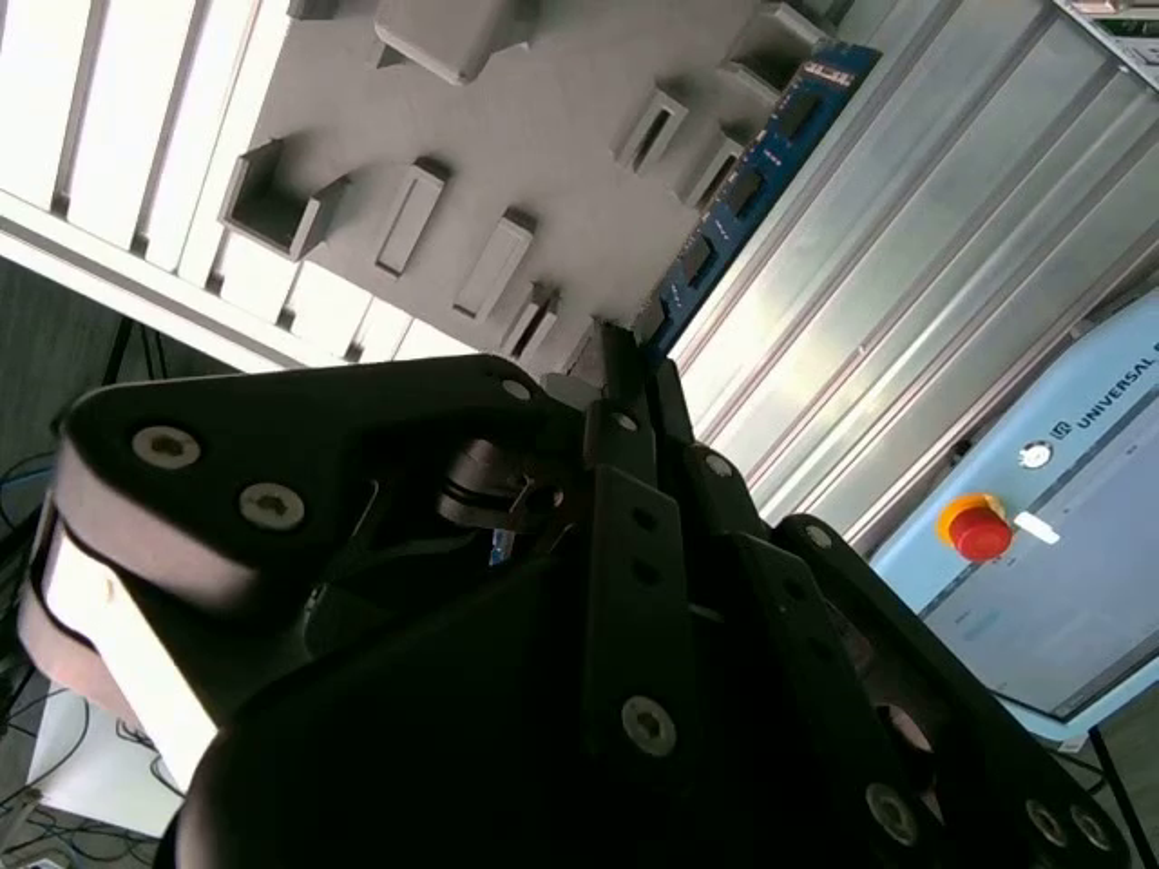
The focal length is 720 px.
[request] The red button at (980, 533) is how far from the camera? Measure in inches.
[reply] 15.0 in
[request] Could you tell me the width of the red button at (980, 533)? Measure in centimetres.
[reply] 2.9 cm
